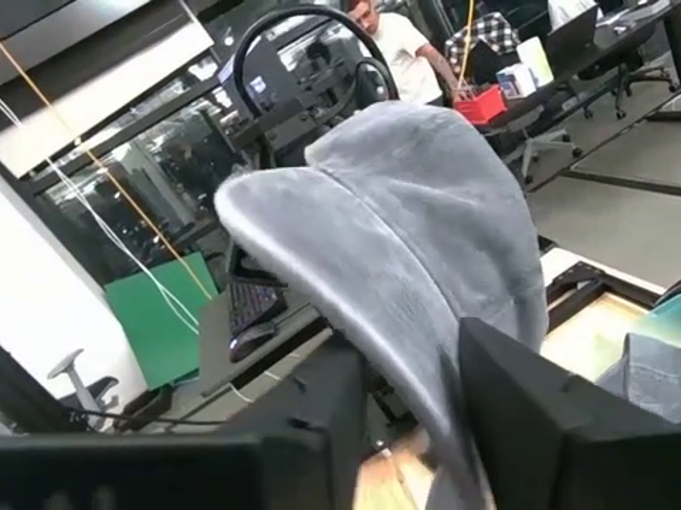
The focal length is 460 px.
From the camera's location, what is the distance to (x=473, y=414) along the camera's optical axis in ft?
0.300

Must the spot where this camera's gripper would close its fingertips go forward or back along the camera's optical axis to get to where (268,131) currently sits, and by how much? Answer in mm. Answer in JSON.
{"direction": "forward", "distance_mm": 224}

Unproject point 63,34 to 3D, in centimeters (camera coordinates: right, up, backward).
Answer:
(-188.9, 151.0, -326.6)

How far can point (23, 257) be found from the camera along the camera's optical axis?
336.1 cm

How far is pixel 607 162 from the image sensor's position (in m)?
2.916

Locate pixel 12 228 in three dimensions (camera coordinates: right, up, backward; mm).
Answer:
(-2289, 184, -3370)

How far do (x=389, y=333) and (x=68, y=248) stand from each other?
420.8 cm

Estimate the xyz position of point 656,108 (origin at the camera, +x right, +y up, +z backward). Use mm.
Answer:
(2267, 1056, -3108)

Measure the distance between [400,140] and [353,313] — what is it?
55 millimetres

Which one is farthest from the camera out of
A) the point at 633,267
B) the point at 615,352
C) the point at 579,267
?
the point at 633,267

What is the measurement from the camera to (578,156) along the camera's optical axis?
3204mm

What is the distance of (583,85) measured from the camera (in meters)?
3.758

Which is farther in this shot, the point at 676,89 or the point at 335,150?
the point at 676,89

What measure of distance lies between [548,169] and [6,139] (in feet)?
12.904

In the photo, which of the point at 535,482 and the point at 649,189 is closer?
the point at 535,482

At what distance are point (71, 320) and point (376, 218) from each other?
3.900m

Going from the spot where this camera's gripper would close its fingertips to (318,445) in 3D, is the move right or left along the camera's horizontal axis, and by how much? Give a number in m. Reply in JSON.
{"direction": "left", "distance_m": 0.022}

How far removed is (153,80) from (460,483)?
391.9 cm

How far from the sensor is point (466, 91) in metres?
2.336

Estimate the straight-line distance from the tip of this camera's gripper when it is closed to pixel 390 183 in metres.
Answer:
0.038

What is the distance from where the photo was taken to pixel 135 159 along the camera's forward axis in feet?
12.015

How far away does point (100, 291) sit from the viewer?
12.276 ft

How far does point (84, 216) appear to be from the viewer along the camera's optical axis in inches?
145.33

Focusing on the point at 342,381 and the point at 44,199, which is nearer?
the point at 342,381

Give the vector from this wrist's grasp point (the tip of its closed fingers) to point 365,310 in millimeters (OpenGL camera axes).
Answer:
(-14, 7, 16)

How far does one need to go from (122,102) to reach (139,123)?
18.1cm

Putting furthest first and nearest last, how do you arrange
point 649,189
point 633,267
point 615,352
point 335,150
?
point 649,189, point 633,267, point 615,352, point 335,150
